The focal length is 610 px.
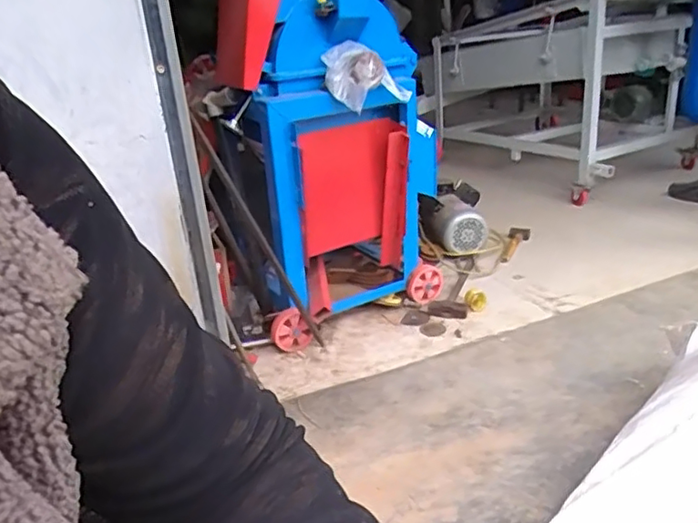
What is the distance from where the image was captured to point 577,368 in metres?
1.377

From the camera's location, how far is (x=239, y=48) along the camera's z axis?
1.382 metres

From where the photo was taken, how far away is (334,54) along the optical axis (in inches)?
50.64

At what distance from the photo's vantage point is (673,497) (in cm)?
83.4

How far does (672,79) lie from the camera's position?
7.423ft

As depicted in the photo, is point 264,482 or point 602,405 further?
point 602,405

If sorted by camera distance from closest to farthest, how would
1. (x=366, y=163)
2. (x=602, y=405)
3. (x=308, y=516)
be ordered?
1. (x=308, y=516)
2. (x=602, y=405)
3. (x=366, y=163)

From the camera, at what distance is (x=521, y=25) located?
2247mm

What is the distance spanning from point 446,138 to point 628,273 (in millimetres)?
1166

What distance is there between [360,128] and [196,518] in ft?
4.046

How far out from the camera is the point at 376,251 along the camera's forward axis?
67.96 inches

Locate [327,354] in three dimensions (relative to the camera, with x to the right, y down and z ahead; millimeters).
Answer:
(-51, 223, 1454)

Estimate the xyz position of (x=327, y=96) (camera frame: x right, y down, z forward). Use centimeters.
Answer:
(-4.6, -35.8, 132.2)

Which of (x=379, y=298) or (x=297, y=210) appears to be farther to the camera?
(x=379, y=298)

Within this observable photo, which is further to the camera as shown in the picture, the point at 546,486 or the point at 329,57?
the point at 329,57

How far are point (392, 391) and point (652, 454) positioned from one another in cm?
56.5

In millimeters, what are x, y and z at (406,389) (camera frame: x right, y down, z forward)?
(126, 279, 1327)

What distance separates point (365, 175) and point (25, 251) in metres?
1.350

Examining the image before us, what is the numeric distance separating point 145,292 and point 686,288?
66.83 inches

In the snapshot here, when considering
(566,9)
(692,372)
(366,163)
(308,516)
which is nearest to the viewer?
(308,516)

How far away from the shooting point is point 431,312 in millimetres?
1566

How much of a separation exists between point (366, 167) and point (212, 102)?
0.398m

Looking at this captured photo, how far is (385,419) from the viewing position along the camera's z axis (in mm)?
1295
